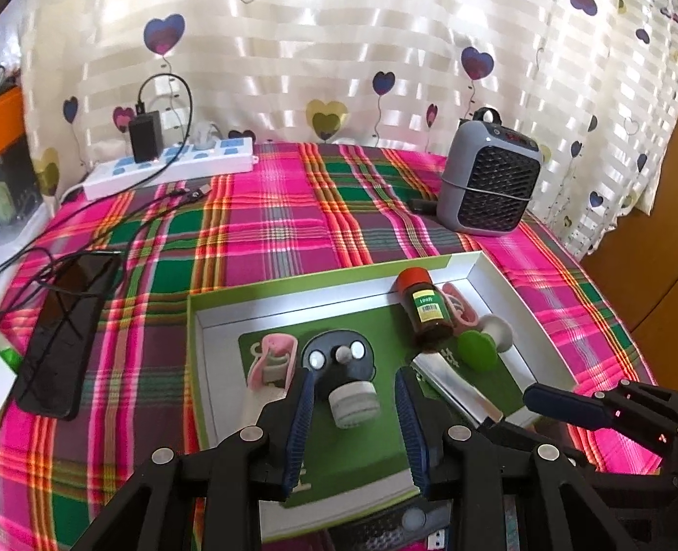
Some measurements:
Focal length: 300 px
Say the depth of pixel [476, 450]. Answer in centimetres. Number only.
6.3
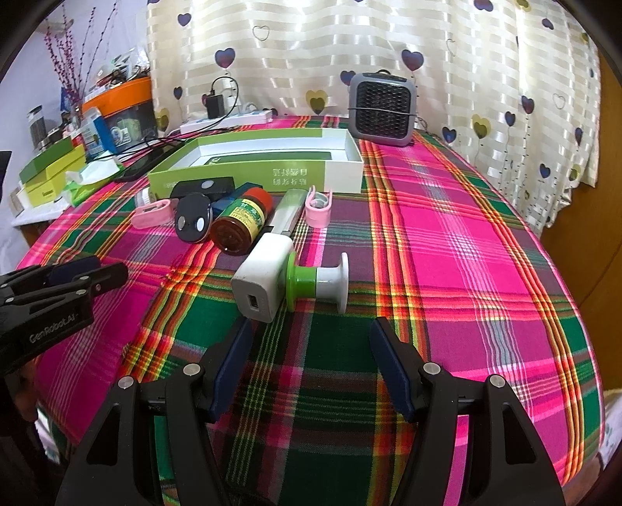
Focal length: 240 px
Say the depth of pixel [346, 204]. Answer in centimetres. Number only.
21.9
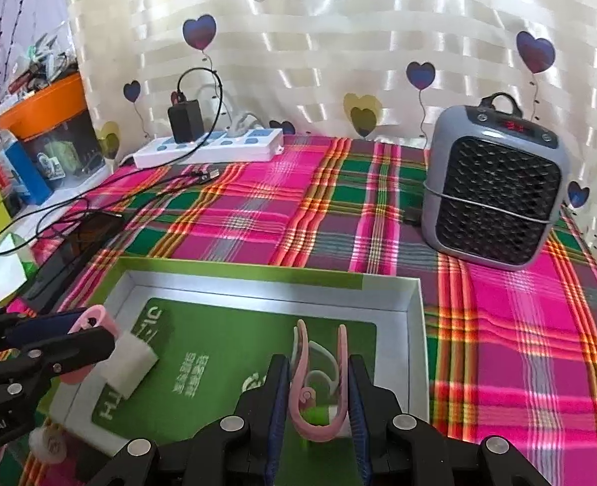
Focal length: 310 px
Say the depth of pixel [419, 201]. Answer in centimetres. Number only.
32.3
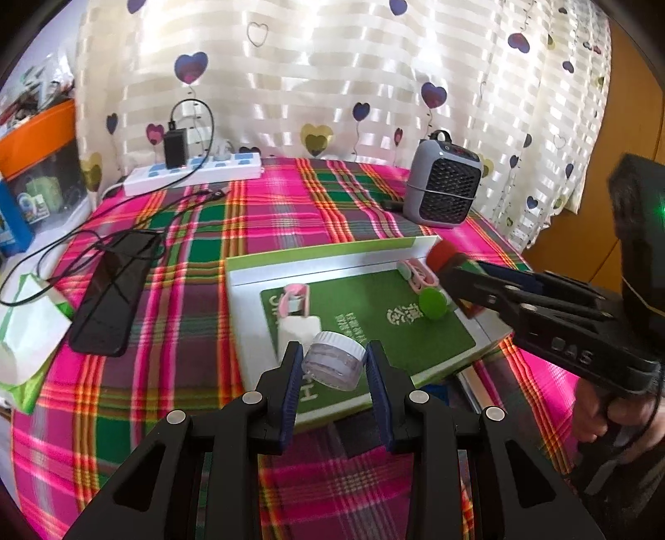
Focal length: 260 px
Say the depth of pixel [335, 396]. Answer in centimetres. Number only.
17.1
